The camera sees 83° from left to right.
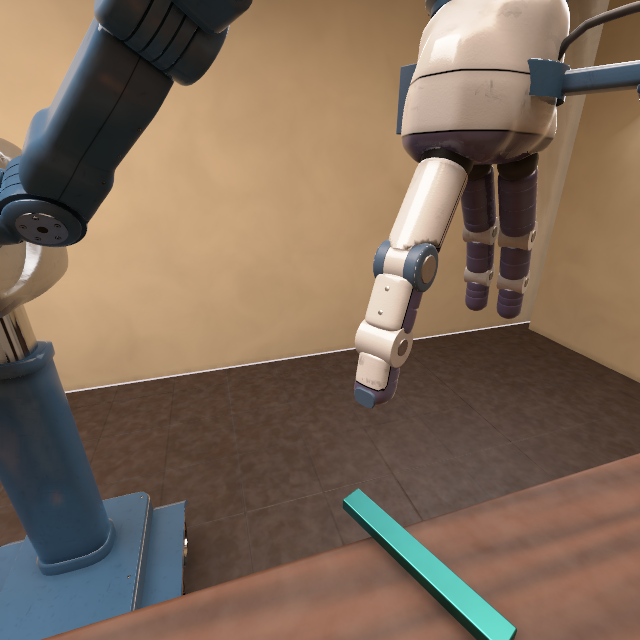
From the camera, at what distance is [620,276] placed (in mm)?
2255

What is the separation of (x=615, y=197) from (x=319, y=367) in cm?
214.1

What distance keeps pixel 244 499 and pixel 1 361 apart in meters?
1.040

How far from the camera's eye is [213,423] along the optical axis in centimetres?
188.1

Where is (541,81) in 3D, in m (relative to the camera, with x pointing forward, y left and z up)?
(0.138, -0.085, 0.092)

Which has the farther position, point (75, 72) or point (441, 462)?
point (441, 462)

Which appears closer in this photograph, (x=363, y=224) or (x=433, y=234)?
(x=433, y=234)

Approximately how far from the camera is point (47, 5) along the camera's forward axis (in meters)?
1.527

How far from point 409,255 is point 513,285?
0.134 metres

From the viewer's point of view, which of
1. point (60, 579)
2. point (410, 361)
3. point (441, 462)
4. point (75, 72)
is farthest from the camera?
point (410, 361)

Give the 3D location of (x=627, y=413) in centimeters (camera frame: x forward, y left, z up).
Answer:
(194.7, -167.1, -50.8)

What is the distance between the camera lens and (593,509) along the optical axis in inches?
14.99

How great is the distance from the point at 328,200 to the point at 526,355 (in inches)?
69.31

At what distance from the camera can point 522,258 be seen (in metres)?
0.226

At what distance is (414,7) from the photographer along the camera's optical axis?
194.5cm

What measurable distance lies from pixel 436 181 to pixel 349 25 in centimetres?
229.6

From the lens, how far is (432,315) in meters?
2.772

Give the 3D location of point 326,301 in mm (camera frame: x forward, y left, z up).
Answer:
(2452, -44, 127)

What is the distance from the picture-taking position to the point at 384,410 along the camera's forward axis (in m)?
1.977

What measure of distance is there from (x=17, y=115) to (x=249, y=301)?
139.6 centimetres

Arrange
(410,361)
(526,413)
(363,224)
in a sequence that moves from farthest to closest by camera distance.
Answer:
1. (410,361)
2. (363,224)
3. (526,413)

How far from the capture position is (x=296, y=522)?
1355 millimetres

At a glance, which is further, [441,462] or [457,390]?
[457,390]
